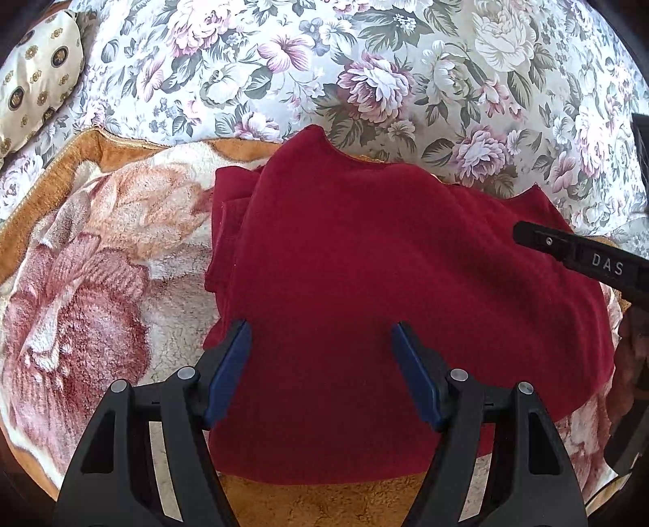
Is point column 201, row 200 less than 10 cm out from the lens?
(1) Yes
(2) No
2
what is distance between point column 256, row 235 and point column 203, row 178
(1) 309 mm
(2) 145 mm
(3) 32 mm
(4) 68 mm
2
